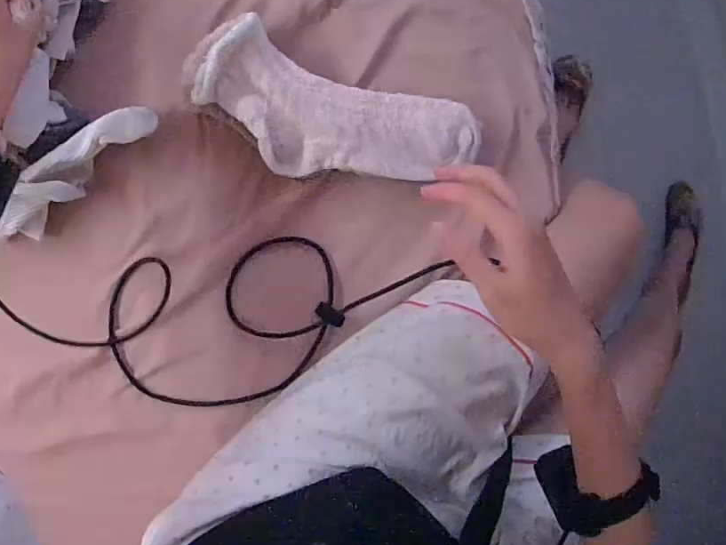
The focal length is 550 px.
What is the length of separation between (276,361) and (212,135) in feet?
0.74

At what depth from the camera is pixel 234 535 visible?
377 millimetres

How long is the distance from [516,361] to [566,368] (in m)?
0.09

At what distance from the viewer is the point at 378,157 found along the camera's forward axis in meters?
0.50

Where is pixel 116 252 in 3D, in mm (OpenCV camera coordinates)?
(-236, -16, 488)

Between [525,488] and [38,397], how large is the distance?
0.49 meters

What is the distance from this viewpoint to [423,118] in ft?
1.62

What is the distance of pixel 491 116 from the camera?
527mm

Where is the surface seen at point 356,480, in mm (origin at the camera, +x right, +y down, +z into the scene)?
(4, 159, 403)

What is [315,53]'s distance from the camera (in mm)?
503

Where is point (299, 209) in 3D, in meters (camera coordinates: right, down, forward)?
(-0.059, -0.059, 0.509)

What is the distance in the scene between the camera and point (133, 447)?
20.08 inches

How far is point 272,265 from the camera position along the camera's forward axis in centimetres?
51.1

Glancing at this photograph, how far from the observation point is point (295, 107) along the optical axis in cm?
48.0

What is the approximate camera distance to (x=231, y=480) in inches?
16.35

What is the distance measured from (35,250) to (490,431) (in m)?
0.47
